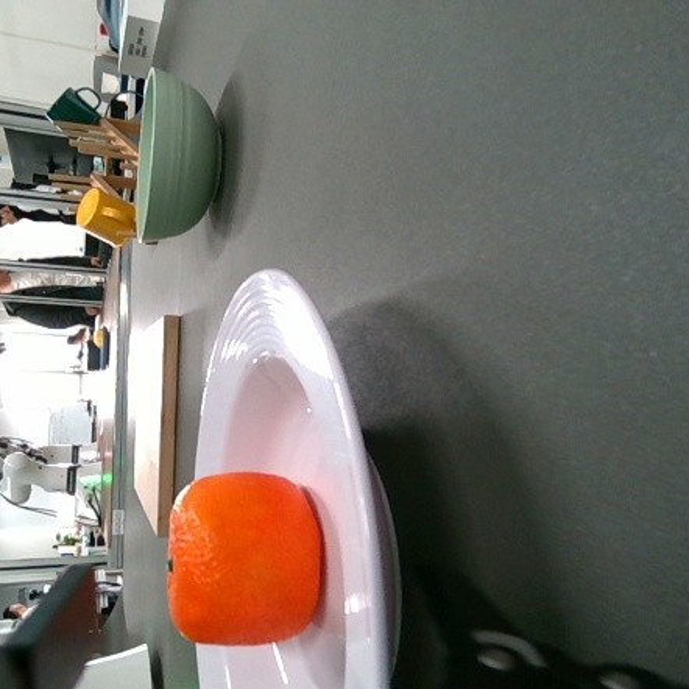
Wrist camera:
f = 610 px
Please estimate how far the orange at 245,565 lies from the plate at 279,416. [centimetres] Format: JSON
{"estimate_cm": 7.1}

